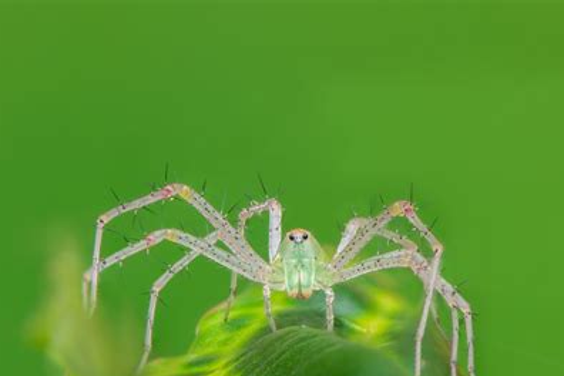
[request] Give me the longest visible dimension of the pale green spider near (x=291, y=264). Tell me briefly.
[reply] Roughly 0.024m at its longest.
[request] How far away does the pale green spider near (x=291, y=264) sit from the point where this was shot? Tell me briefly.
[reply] Roughly 0.095m from the viewpoint.
